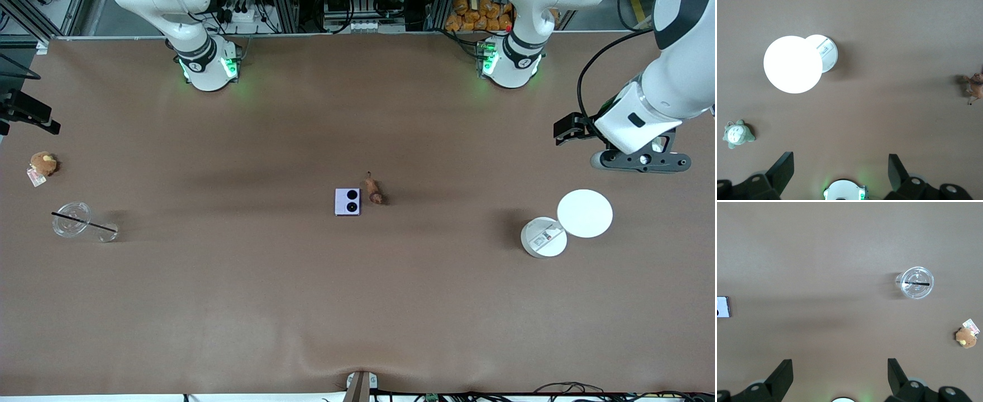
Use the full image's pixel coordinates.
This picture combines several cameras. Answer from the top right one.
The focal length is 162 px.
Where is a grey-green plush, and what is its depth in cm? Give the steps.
Position in the image: (738, 134)
Endpoints: (734, 123), (741, 144)
Span in the image = √((741 − 734)² + (144 − 123)²) = 22 px
Real span ≈ 8.4 cm
Depth = focal length × real span / span in the image = 162 × 8.4 / 22 = 61.9 cm
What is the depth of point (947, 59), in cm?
52.5
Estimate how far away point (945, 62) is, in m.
0.529
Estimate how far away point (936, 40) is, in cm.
50.7
